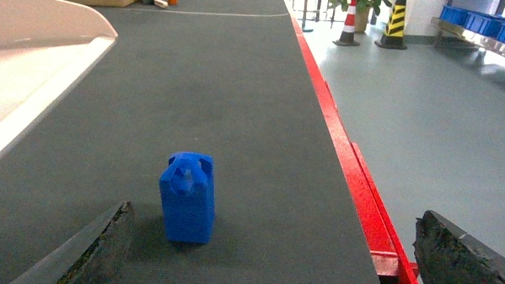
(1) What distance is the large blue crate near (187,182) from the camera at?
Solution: 31.9 centimeters
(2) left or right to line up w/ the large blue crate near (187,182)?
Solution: left
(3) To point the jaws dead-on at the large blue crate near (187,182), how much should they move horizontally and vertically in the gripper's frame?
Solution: left: 6.2 centimeters, down: 13.7 centimeters
